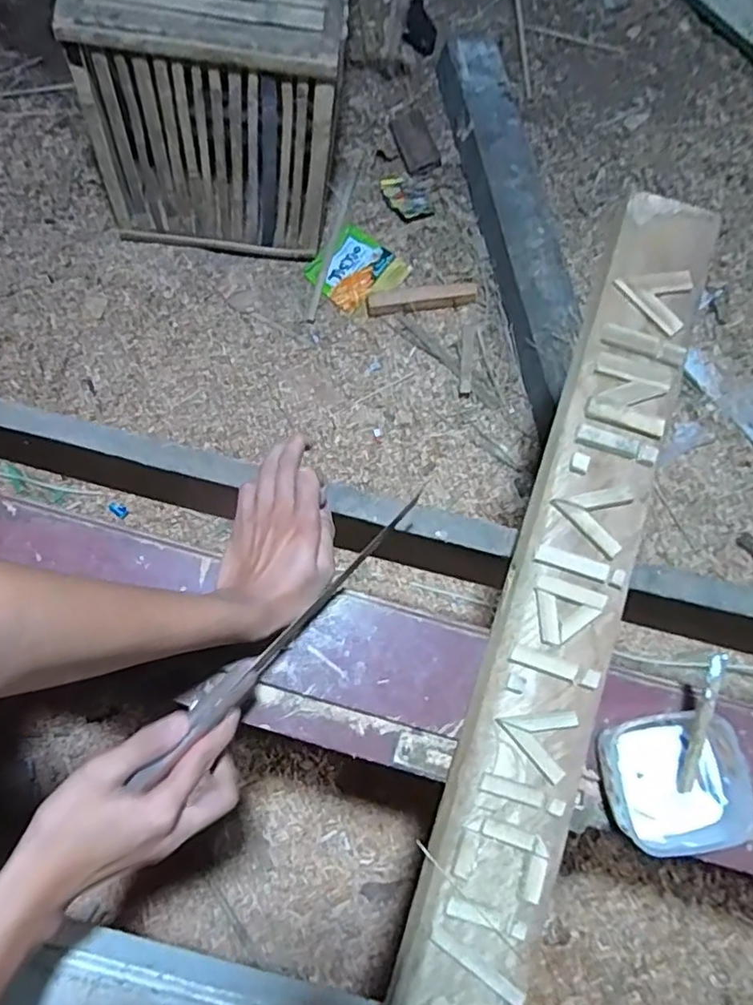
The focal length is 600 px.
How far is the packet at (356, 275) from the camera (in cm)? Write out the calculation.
Endpoints: (381, 244), (326, 300)
True size ≈ 15.7 cm
Apparent size = sqrt((381 - 326)^2 + (300 - 244)^2) = 78 px
Distance from the camera = focal length * true size / apparent size = 600 * 15.7 / 78 = 120.8 cm
